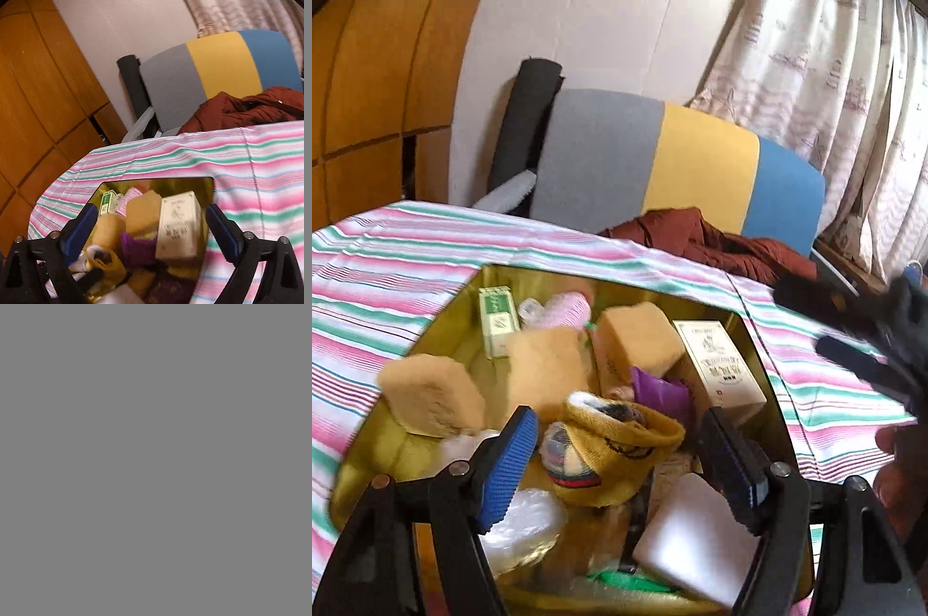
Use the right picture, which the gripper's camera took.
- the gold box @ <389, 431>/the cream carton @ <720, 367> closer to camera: The gold box
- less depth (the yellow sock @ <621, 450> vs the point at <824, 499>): The point at <824, 499>
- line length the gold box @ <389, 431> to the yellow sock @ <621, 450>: 6.0 inches
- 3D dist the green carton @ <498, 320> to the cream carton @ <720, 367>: 7.4 inches
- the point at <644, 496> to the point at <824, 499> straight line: 4.4 inches
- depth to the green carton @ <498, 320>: 9.3 inches
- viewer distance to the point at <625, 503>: 5.5 inches
